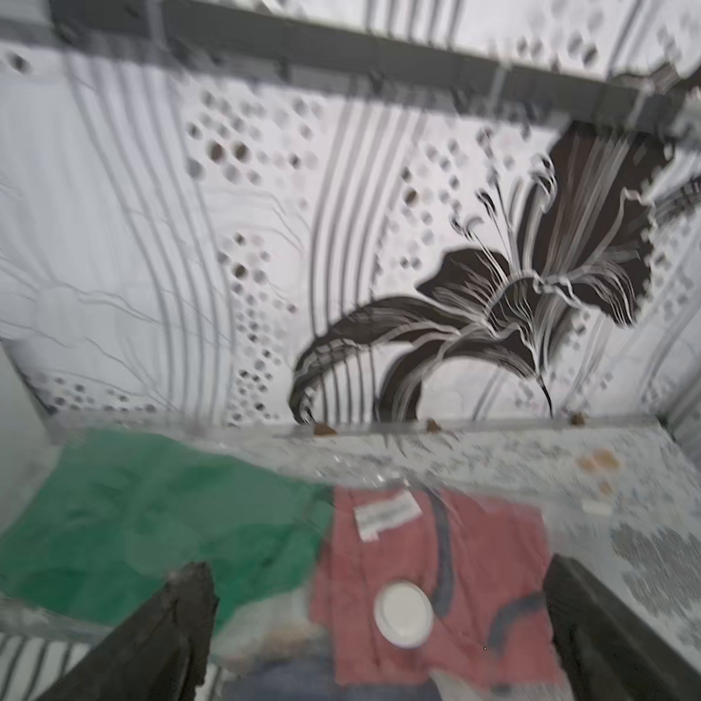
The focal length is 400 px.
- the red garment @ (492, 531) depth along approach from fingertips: 25.4 cm
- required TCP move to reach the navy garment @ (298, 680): 6.5 cm left, 30.3 cm down and 12.2 cm forward
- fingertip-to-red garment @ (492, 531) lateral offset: 13.6 cm right
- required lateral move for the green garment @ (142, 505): left
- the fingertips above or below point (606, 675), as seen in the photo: above
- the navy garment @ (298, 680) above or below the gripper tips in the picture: below
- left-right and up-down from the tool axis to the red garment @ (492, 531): 13.6 cm right and 28.7 cm down
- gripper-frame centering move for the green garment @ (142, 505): 24.7 cm left and 23.9 cm down
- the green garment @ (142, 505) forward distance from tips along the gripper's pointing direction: 24.5 cm
